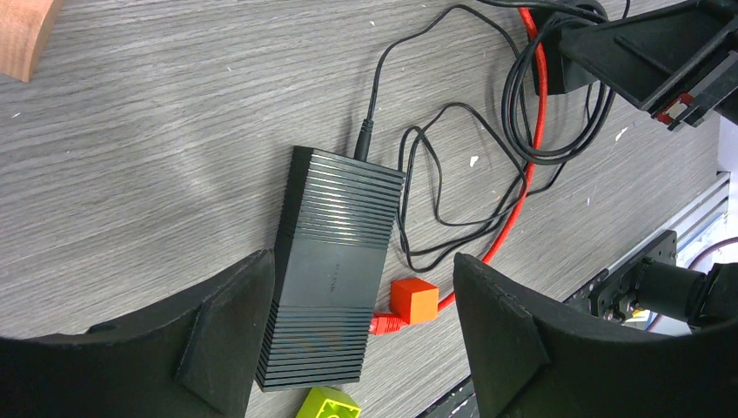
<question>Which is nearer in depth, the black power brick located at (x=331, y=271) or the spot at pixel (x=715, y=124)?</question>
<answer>The black power brick located at (x=331, y=271).</answer>
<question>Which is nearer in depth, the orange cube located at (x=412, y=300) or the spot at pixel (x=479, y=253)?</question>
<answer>The orange cube located at (x=412, y=300).</answer>
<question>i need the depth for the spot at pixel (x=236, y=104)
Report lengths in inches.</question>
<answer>8.0in.</answer>
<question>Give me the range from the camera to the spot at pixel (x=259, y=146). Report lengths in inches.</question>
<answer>8.4in.</answer>
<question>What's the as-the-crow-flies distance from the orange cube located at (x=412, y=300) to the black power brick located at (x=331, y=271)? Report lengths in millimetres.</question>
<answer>71mm.</answer>
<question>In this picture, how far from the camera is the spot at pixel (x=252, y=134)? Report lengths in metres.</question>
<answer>0.209m.</answer>
